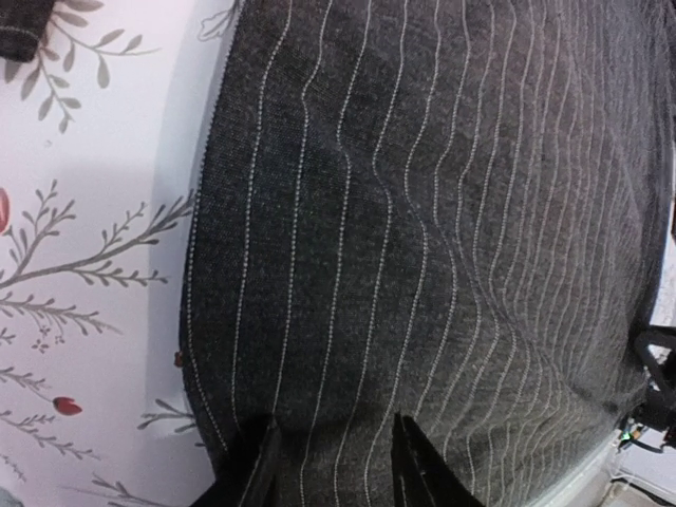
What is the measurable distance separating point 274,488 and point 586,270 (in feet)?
0.620

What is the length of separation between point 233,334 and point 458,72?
4.15 inches

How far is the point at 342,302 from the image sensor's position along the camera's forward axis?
9.5 cm

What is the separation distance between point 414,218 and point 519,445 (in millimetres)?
161

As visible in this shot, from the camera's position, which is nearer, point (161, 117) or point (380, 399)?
point (161, 117)

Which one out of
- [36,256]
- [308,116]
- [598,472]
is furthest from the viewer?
[598,472]

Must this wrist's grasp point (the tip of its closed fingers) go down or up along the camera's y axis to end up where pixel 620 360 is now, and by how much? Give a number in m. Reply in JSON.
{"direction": "down", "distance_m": 0.053}

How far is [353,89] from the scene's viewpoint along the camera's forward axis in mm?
89

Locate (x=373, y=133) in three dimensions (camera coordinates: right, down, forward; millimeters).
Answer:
(10, -31, 94)

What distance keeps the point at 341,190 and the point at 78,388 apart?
3.28 inches

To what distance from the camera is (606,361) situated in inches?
8.91

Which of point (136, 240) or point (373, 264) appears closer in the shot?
point (136, 240)

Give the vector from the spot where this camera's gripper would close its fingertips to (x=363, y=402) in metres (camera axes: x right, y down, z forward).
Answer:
(0.009, -0.004, 0.010)

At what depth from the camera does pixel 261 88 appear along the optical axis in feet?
0.256

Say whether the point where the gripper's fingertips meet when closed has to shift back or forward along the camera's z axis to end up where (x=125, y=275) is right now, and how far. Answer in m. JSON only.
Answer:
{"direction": "back", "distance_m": 0.023}

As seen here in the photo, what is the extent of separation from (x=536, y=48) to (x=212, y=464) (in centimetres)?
19.7

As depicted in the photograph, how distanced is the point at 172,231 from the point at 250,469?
0.055 meters

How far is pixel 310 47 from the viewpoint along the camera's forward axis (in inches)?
3.20

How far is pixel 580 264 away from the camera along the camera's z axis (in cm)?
16.4

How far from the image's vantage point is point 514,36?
0.383 ft

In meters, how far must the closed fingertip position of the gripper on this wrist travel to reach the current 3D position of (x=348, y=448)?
0.018

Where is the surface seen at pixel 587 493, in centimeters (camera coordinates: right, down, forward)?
(38.4, 37.2, 36.4)

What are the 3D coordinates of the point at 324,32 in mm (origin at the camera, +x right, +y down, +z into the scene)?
(-3, -56, 82)

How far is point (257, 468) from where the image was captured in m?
0.068

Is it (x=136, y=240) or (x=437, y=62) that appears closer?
(x=136, y=240)

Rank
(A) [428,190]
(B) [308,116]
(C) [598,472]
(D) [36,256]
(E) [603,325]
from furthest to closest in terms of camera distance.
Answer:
(C) [598,472], (E) [603,325], (A) [428,190], (B) [308,116], (D) [36,256]

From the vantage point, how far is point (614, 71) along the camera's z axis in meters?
0.169
